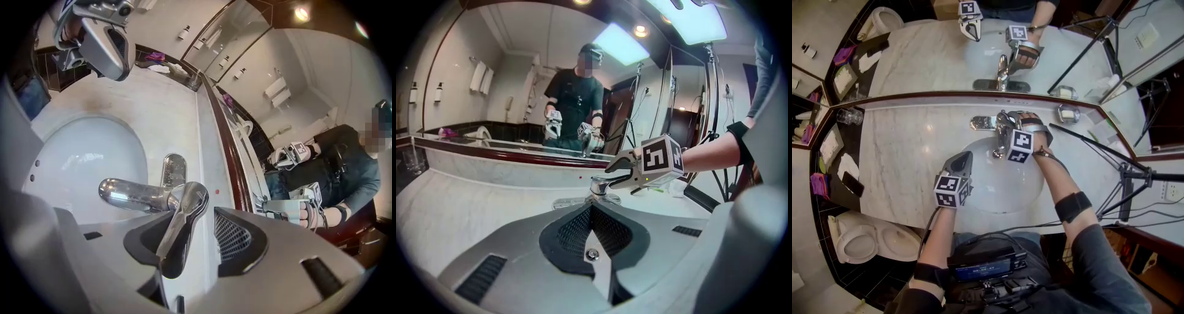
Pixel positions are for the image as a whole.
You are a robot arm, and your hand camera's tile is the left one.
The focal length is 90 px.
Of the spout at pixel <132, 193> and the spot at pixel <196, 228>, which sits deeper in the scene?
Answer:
The spot at pixel <196, 228>
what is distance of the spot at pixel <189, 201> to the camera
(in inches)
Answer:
Approximately 4.7 in
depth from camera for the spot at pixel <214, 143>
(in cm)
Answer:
Approximately 27.1 cm
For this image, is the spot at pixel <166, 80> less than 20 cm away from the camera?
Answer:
No
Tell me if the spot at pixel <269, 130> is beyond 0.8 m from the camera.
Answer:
Yes
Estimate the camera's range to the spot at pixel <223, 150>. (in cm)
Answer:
Approximately 22.5 cm
